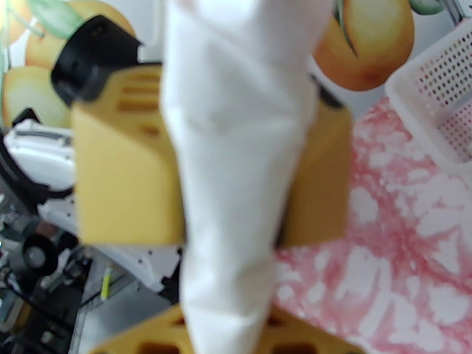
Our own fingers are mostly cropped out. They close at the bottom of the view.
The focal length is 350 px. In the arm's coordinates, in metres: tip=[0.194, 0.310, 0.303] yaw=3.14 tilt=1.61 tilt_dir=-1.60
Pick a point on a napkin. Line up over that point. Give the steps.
Napkin: pixel (229, 157)
Where the gripper would land: (237, 323)
Error right in the picture ≈ 0.036 m, after correcting for the viewing angle (in raw pixels, the point is left of the landing spot)
Error up in the picture ≈ -0.015 m, after correcting for the viewing angle (in raw pixels, the point is above the landing spot)
Picture right, in the arm's axes = (cos(yaw), sin(yaw)) = (cos(3.14), sin(3.14)) = (-1.000, 0.002)
Picture up, in the arm's axes = (-sin(yaw), cos(yaw)) = (-0.002, -1.000)
Move = error right · picture right + error up · picture up = 0.036 · (-1.000, 0.002) + (-0.015) · (-0.002, -1.000) = (-0.036, 0.015) m
New position = tip + move = (0.194, 0.310) + (-0.036, 0.015) = (0.158, 0.325) m
Length of the move = √((-0.036)² + 0.015²) = 0.039 m
Already lined up (within 0.02 m)? 0.039 ≥ 0.02, so no
